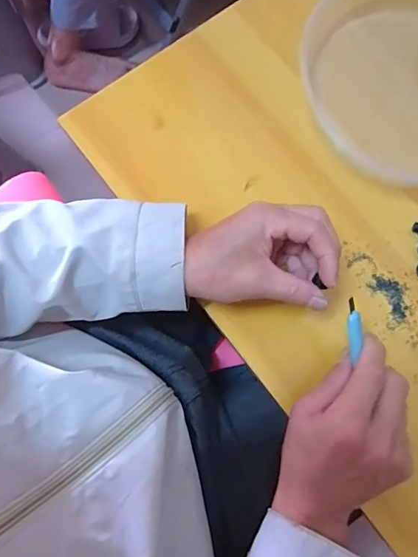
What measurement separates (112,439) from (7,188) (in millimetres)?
250

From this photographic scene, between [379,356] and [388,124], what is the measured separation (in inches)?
9.80

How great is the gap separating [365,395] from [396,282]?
0.460 ft

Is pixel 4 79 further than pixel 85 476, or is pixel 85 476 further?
pixel 4 79

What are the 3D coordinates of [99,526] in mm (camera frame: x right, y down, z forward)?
(-76, 171, 298)

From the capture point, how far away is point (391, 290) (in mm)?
403

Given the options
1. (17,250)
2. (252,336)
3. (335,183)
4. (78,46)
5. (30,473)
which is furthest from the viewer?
(78,46)

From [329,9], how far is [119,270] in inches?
12.80

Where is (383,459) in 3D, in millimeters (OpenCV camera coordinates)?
(117, 122, 297)

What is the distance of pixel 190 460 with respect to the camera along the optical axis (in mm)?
368

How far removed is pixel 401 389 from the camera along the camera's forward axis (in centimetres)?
31.8

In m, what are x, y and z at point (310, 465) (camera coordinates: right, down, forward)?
(0.072, 0.133, 0.311)

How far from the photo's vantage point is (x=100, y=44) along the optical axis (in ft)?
3.295

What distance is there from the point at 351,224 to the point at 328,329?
10.3cm

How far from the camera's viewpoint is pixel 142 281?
0.344m

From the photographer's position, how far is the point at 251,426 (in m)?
0.442

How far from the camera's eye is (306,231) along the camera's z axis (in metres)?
0.325

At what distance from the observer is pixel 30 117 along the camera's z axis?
1072 millimetres

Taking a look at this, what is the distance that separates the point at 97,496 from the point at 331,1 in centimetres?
48.0

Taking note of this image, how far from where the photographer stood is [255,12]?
0.467 meters

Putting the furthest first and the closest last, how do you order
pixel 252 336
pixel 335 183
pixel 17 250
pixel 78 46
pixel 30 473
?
1. pixel 78 46
2. pixel 335 183
3. pixel 252 336
4. pixel 17 250
5. pixel 30 473

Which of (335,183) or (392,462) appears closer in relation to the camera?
(392,462)

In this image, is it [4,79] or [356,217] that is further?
[4,79]
